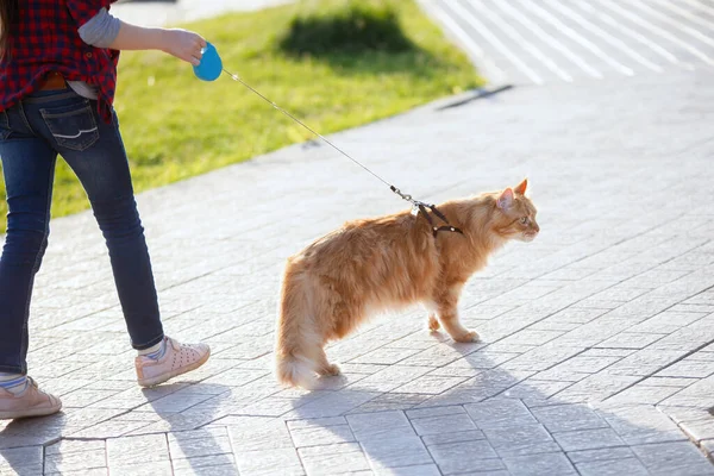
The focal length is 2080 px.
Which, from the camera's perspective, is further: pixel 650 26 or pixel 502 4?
pixel 502 4

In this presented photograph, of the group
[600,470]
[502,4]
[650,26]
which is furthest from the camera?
[502,4]

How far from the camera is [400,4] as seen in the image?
34125 millimetres

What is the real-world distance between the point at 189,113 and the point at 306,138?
136 inches

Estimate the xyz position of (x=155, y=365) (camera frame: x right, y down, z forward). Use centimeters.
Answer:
(-86, 55, 887)

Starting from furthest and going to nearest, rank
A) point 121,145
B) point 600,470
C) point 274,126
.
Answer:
point 274,126 → point 121,145 → point 600,470

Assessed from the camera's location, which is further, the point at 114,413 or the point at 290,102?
the point at 290,102

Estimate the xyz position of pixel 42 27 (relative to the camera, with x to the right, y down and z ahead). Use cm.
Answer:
(-118, -78, 775)

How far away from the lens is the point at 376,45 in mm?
28437

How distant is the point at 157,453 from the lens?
25.3 ft

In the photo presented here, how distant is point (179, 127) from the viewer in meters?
21.8

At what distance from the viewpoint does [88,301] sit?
11.6m

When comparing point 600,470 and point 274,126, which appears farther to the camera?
point 274,126

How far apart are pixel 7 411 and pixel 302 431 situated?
4.03 ft

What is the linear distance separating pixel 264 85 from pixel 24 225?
16.7 meters

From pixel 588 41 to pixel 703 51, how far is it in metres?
2.81

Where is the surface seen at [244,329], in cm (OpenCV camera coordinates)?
(-56, 45, 1037)

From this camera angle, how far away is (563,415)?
7777 millimetres

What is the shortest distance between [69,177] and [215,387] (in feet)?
33.2

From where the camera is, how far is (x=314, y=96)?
23.1 metres

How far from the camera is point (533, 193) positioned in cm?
1456

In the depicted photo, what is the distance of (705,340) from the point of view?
9062 mm

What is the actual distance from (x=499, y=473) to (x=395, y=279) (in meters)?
2.17
